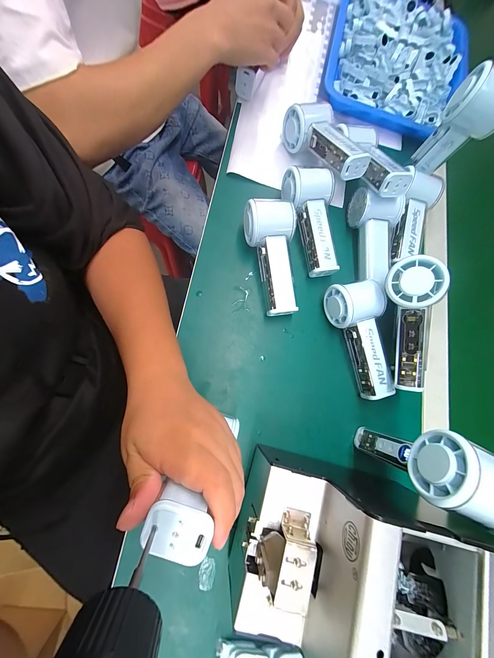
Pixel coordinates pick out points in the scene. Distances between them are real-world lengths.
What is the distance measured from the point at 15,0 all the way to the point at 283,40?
12.20 inches

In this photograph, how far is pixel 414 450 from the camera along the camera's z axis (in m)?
0.219

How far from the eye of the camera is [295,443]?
0.993 ft

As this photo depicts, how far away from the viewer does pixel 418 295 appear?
0.267 meters

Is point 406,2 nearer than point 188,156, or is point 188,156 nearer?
point 406,2

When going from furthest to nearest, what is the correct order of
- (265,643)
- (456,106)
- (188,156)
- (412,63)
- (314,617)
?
(188,156)
(412,63)
(456,106)
(265,643)
(314,617)

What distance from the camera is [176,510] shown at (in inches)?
5.53

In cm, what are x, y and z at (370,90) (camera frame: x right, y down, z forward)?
(21.3, -41.3, 42.0)

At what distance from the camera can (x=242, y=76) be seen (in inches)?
13.81

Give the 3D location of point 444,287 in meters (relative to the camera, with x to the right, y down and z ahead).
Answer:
(0.207, -0.044, 0.255)

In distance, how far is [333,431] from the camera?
0.317m

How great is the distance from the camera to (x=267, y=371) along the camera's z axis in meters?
0.323

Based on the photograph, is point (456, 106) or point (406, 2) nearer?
point (456, 106)

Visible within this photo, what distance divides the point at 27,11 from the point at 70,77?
46 mm

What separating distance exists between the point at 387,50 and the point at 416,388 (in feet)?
1.847

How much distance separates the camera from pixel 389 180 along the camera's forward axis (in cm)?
30.2

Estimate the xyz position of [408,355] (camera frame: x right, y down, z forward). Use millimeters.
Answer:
(189, 31, 284)

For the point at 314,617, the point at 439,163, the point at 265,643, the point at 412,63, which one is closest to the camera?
the point at 314,617

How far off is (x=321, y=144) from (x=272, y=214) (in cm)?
13.2

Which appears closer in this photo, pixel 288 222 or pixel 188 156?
pixel 288 222

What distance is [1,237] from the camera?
171mm

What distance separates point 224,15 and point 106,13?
0.922 feet

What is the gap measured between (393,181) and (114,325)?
1.211ft
